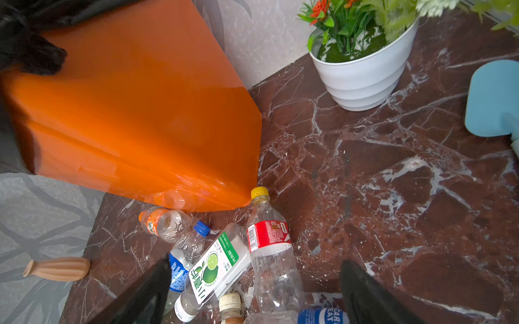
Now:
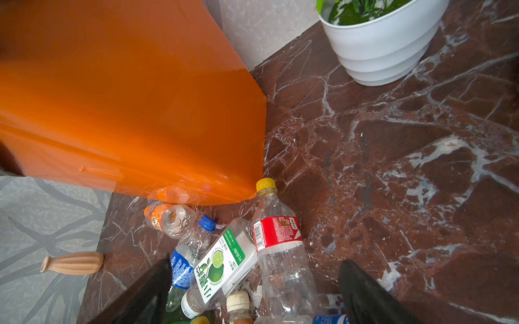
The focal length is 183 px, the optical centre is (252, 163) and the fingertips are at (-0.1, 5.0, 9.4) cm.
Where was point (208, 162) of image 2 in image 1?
[209, 169]
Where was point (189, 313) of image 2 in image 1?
[182, 316]
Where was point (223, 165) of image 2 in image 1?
[221, 172]
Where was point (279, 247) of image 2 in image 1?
[271, 249]
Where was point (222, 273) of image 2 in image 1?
[217, 275]
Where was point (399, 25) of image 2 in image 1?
[374, 65]
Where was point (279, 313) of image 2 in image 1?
[268, 309]
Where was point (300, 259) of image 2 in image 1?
[289, 261]
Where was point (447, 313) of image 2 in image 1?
[411, 304]
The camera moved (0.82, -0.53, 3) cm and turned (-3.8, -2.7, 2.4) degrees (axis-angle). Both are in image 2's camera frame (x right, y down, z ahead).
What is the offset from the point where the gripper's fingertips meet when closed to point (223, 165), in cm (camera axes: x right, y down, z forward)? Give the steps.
Same point in image 1: (221, 172)
Lens distortion: small
Without the rotation = (221, 172) rotated by (3.8, 2.7, -2.4) degrees = (230, 161)
Disparity in x = 230 − 223 = 7 px, too small to triangulate
Estimated depth ≈ 24.8 cm
Right of the camera = (x − centre x) × depth ÷ focal length = (223 − 252) × 24.8 ÷ 183 = -3.9 cm
Down from the camera = (y − centre y) × depth ÷ focal length = (165 − 163) × 24.8 ÷ 183 = 0.3 cm
From the fingertips = (right, down, depth) − fingertips = (-3.9, 0.3, 24.8) − (-0.1, 5.0, 9.4) = (-3.8, -4.7, 15.4) cm
Would closing now pinch that exact spot? no
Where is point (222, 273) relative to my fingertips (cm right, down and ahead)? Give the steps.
Same point in image 1: (217, 275)
Lens distortion: small
Without the rotation = (217, 275) rotated by (3.8, 2.7, -2.4) degrees = (231, 259)
Disparity in y = 259 − 273 = -14 px
Pixels from centre = 259 − 163 = 96 px
Depth = (focal length × move down − pixels from centre × move ahead) ÷ disparity = (183 × (-0.53) − 96 × 3) ÷ (-14) = (-96.99 − 288) ÷ (-14) = -384.99 ÷ (-14) = 27.5 cm
Right of the camera ≈ -4.5 cm
Down from the camera ≈ 15.6 cm
From the fingertips = (right, down, depth) − fingertips = (-4.5, 15.6, 27.5) − (-0.1, 5.0, 9.4) = (-4.4, 10.6, 18.1) cm
Would closing now pinch that exact spot? no
